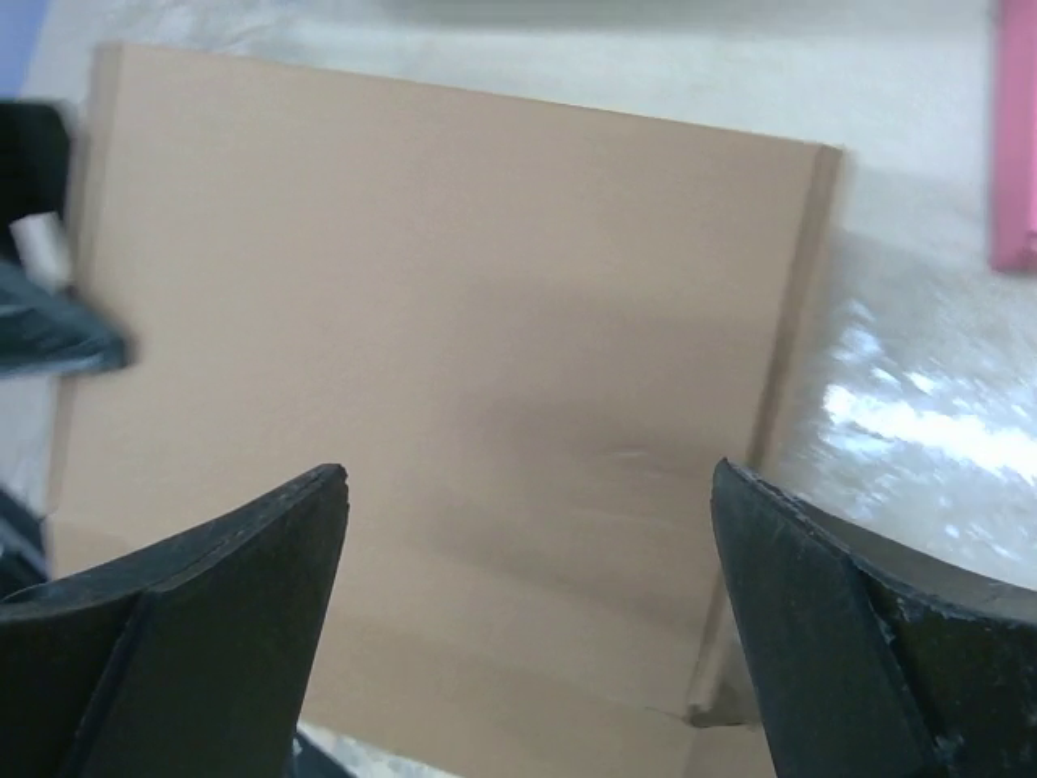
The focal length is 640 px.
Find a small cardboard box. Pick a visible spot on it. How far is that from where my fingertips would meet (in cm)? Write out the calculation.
Where the fingertips would meet: at (525, 475), depth ≈ 14.9 cm
Small cardboard box: at (524, 312), depth ≈ 20.1 cm
Ahead = object depth − fingertip depth = 20.1 − 14.9 = 5.2 cm
Right of the fingertips ≈ -0.1 cm
Down from the fingertips ≈ -4.5 cm
Total distance = √(ahead² + right² + down²) = √(5.2² + (-0.1)² + (-4.5)²) = 6.9 cm
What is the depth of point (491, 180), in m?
0.199
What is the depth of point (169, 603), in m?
0.077
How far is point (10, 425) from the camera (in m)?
0.531
